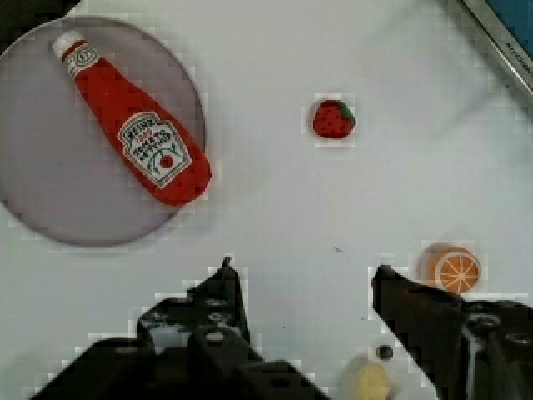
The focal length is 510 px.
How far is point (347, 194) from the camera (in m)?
0.57
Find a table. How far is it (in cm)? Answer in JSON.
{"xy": [282, 192], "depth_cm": 56.0}
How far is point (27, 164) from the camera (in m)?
0.53
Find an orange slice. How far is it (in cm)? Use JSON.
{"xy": [455, 269], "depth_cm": 56.0}
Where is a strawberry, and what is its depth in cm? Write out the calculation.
Pixel: (333, 119)
Edges: (313, 120), (353, 120)
Size in the image = 353 - 313 = 40 px
Real size ≈ 4.3 cm
Depth = focal length × real size / size in the image = 510 × 4.3 / 40 = 54.8 cm
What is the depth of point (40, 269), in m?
0.54
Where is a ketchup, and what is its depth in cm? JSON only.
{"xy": [132, 125], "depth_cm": 47.3}
